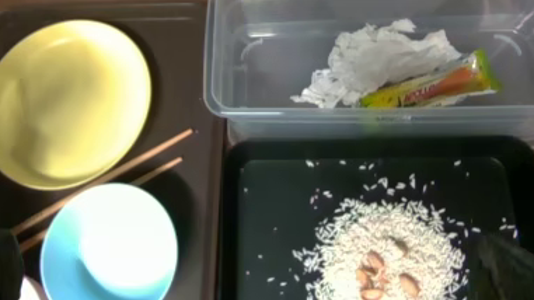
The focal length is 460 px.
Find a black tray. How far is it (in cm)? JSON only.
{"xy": [488, 189], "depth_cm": 41.0}
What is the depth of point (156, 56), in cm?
49.7
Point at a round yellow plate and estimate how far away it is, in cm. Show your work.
Location: (65, 105)
Edge pixels: (0, 169), (130, 40)
Size in pixels = √((130 − 0)² + (169 − 40)²) = 183 px
Actual size ≈ 18.6 cm
Distance from the camera = focal length × actual size / size in pixels = 460 × 18.6 / 183 = 46.8 cm
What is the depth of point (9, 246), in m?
0.09
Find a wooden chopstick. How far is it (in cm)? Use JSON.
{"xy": [174, 163], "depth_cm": 45.1}
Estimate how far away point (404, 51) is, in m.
0.44
